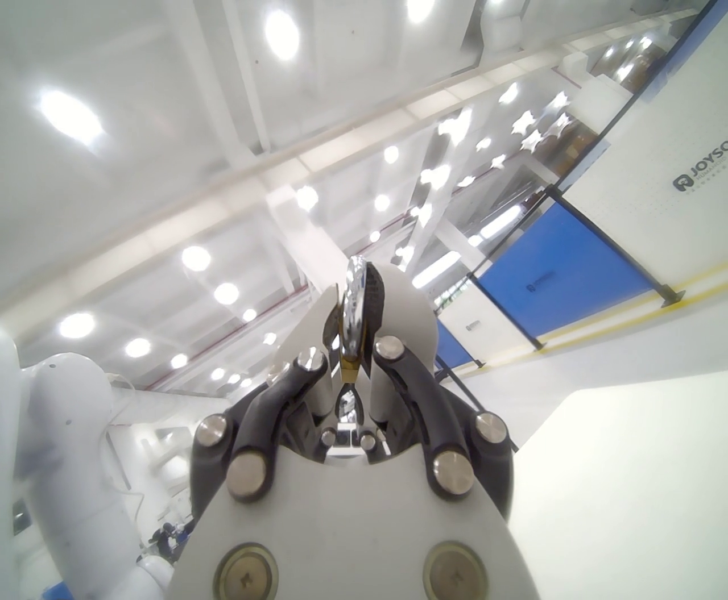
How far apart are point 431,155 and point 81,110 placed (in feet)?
14.015

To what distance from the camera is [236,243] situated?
11.388ft

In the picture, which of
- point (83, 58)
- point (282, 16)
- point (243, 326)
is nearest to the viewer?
point (83, 58)

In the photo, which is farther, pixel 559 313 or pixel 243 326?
pixel 243 326

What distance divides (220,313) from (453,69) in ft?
16.016

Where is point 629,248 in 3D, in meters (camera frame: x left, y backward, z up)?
(-1.915, -1.813, 0.276)

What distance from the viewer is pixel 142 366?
161.88 inches

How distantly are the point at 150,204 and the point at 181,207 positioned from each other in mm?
311

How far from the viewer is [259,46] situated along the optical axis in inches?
84.57

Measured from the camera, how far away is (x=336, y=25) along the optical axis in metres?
2.330

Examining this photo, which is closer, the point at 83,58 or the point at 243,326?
the point at 83,58

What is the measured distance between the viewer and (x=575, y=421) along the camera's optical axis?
499mm

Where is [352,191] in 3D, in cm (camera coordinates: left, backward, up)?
(9.7, -399.0, 140.4)

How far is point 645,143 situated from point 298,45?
105.79 inches

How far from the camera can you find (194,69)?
1.977 meters

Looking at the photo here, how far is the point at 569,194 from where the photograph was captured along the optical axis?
6.408ft

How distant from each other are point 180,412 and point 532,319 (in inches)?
236.30

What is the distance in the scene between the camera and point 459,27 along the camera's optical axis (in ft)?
10.000

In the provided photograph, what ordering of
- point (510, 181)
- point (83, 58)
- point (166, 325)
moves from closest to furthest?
point (83, 58) < point (166, 325) < point (510, 181)

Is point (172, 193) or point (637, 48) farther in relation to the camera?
point (637, 48)

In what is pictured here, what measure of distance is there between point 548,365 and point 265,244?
359.8 cm

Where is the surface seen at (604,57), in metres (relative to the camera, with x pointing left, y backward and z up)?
(-4.319, -4.273, 4.043)

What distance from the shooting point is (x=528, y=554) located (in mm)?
324
